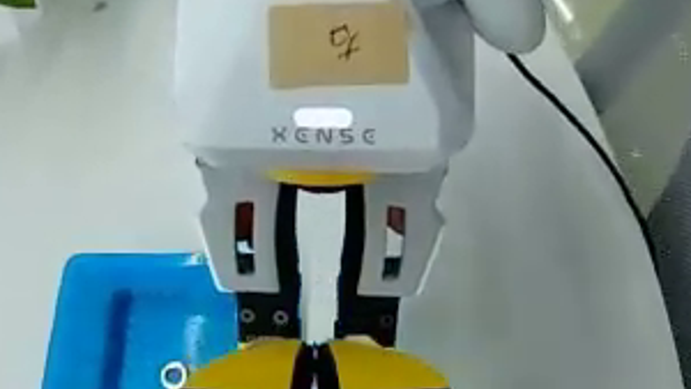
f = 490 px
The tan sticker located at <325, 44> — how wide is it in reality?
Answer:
1.5cm
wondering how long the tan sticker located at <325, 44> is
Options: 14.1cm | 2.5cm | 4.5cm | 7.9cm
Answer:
2.5cm
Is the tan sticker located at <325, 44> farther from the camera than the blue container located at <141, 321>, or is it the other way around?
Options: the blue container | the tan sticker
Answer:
the blue container
